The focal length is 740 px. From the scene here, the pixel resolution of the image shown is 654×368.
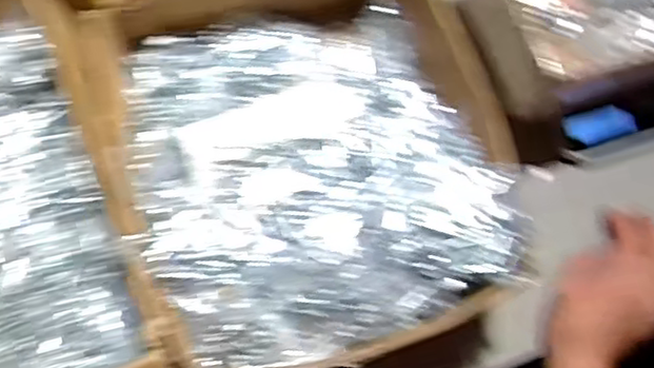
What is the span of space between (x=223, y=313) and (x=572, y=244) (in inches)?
12.40

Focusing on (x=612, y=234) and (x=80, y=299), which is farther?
(x=612, y=234)

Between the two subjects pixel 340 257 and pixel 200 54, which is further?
pixel 200 54

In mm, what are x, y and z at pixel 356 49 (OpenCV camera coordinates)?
(25, -115, 630)

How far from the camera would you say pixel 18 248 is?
54.4 cm

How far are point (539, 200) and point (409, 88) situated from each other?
15.8 cm

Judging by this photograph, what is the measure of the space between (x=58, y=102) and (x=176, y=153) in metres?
0.100

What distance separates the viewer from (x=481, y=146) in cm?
57.2

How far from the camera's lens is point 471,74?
0.567 meters

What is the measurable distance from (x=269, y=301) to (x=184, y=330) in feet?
0.202

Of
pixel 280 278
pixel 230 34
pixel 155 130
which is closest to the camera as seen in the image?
pixel 280 278

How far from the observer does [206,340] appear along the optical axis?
50.9 cm

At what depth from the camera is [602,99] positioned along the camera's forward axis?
66.6cm

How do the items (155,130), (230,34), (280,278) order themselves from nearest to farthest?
(280,278), (155,130), (230,34)

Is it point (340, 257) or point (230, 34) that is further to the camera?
point (230, 34)

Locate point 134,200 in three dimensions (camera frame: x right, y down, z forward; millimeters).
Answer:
(-143, 13, 544)

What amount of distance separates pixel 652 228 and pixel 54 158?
491 millimetres

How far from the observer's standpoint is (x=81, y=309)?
1.751ft

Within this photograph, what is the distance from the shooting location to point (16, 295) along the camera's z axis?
53.4 cm

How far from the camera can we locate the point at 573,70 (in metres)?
0.653

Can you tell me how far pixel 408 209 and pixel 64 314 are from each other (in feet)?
0.859

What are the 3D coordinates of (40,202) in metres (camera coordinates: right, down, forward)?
(-0.217, 0.014, 0.553)

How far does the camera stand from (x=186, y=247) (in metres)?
0.518
